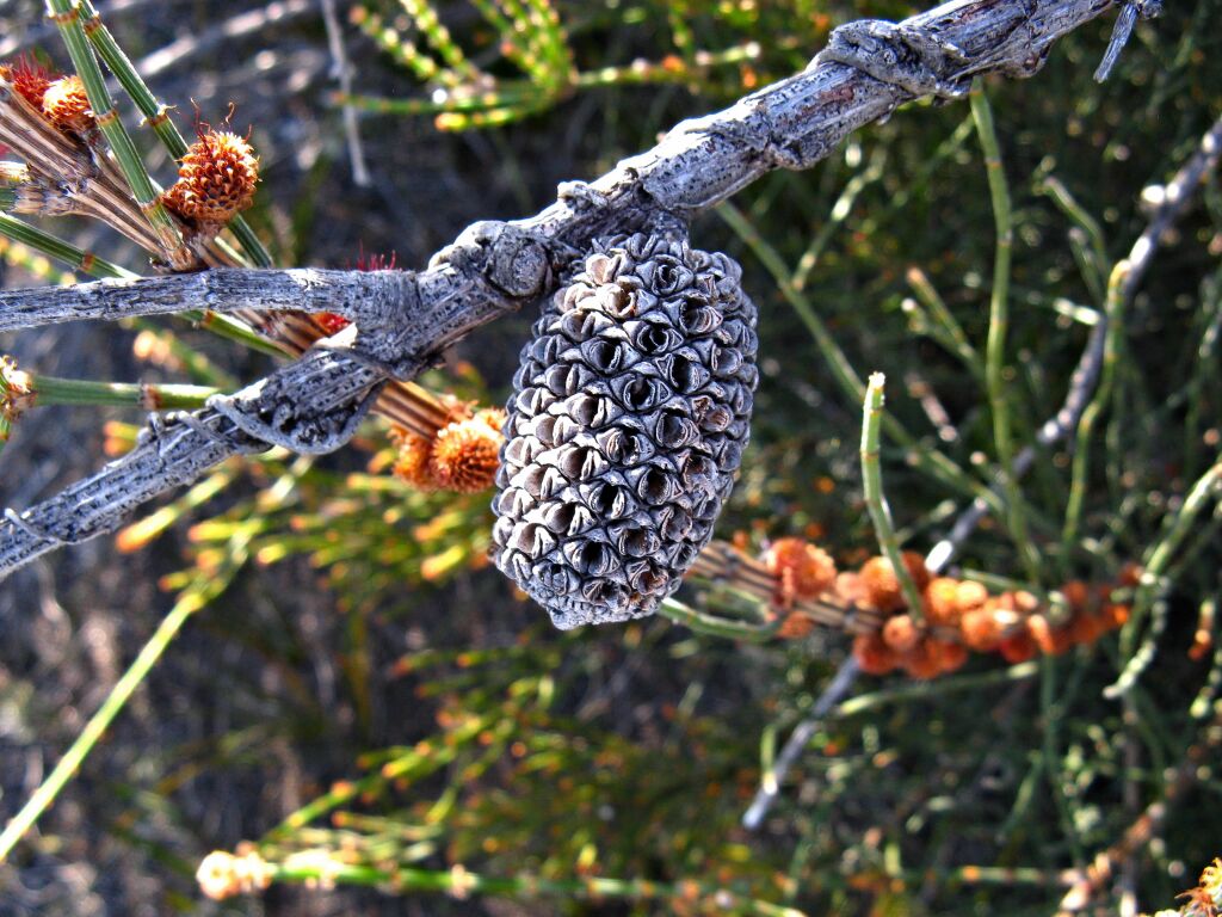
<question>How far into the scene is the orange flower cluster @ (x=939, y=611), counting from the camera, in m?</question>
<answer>0.161</answer>
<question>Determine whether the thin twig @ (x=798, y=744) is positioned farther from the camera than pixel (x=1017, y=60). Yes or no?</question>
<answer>Yes</answer>
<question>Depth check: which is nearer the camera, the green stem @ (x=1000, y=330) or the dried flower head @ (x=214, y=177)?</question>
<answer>dried flower head</answer>
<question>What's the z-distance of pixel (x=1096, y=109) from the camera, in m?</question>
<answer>0.218</answer>
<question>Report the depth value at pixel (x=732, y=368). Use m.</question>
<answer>0.129</answer>
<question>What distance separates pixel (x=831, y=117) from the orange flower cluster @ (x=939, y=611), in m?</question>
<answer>0.054</answer>
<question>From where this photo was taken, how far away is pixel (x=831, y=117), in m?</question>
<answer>0.138</answer>
